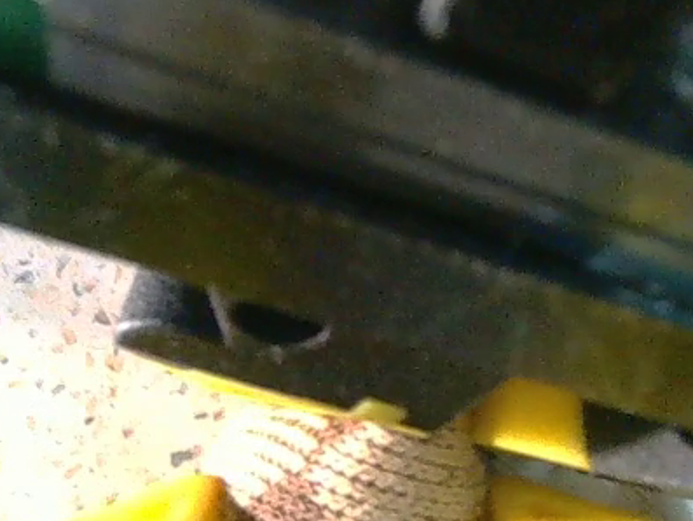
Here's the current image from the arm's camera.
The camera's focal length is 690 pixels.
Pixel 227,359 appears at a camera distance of 0.047 m.
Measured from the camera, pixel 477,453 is 0.078 m away.
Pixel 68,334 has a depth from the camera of 0.134 m.
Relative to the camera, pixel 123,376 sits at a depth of 0.131 m.
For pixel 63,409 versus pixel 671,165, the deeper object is pixel 63,409.
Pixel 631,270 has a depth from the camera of 0.027 m.
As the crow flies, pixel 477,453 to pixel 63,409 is 0.085 m.
